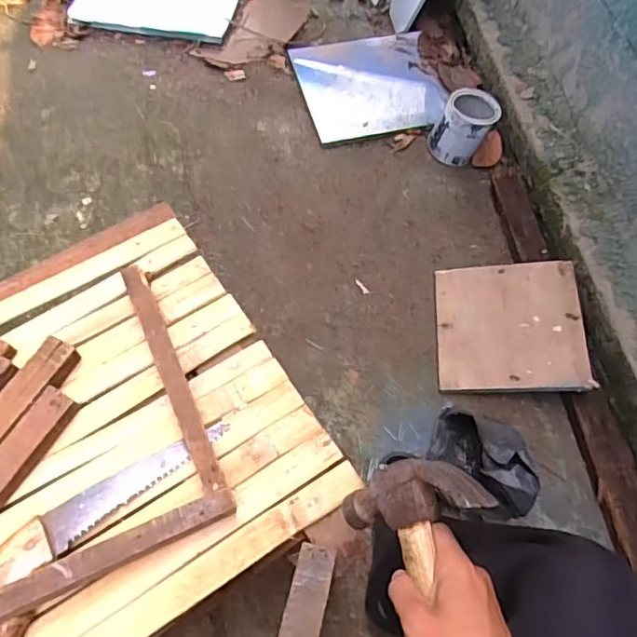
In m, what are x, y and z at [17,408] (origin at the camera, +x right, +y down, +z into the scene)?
(-0.284, 0.085, 0.513)

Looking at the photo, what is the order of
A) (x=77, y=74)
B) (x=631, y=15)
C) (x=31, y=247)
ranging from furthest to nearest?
1. (x=77, y=74)
2. (x=31, y=247)
3. (x=631, y=15)

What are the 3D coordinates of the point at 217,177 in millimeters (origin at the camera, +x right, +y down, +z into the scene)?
(-218, -304, 1172)

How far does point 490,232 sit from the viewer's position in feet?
3.69

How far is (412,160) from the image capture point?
3.933 feet

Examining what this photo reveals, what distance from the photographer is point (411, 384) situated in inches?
38.61

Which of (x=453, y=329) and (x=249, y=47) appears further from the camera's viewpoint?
(x=249, y=47)

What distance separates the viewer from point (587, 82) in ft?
3.35

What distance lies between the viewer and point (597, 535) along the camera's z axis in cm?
89.0

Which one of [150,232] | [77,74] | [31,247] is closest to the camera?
[150,232]

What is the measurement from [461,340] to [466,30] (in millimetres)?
796

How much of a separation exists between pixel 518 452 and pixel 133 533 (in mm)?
540

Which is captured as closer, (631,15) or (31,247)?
(631,15)

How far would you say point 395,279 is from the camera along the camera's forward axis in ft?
3.49

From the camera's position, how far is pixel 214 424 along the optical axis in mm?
542

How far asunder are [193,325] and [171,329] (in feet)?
0.07

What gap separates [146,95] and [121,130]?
0.390 feet

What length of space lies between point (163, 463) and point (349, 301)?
1.945 feet

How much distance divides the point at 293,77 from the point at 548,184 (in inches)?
24.76

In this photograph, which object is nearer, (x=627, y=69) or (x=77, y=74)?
(x=627, y=69)

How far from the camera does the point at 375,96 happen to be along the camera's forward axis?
1.25 metres

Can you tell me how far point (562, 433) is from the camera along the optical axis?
0.95 m

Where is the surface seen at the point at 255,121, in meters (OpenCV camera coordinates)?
(-0.143, -0.449, 1.239)
